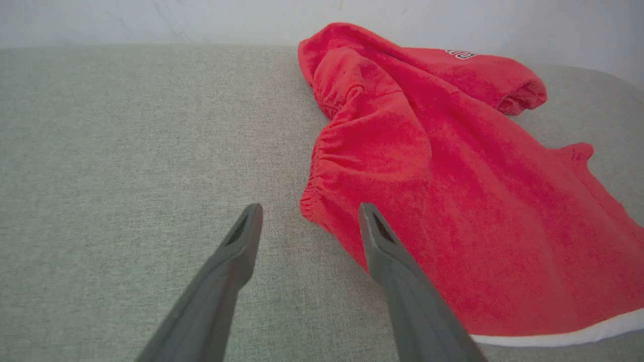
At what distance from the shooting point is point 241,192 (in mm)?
165

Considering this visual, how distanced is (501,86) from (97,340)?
32.4 centimetres

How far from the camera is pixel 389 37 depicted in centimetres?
41.8

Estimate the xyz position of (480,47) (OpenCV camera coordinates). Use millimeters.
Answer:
(305, -245, 451)

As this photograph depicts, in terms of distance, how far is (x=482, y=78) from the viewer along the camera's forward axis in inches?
8.26

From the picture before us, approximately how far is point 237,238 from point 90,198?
0.130 m

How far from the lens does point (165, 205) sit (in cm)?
15.3

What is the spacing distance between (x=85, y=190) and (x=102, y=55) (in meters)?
0.178

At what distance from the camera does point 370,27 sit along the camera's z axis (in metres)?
0.399

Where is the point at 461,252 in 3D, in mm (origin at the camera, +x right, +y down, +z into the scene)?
(90, 49, 154)

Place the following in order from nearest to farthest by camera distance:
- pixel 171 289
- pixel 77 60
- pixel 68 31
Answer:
1. pixel 171 289
2. pixel 77 60
3. pixel 68 31

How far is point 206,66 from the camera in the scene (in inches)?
9.72

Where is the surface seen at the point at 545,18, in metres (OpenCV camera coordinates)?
(0.407, -0.284, 0.412)

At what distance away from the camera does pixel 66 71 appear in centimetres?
22.0

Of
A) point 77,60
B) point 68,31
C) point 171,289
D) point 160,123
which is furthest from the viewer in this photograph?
point 68,31

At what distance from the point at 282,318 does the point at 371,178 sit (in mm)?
90

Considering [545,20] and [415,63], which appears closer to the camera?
[415,63]

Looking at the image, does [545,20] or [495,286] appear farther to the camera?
[545,20]

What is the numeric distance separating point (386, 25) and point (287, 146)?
0.334 metres

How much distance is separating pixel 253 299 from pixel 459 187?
0.158 metres

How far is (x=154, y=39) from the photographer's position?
0.373m

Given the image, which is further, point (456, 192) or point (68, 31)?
point (68, 31)

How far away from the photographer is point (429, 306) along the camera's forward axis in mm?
62
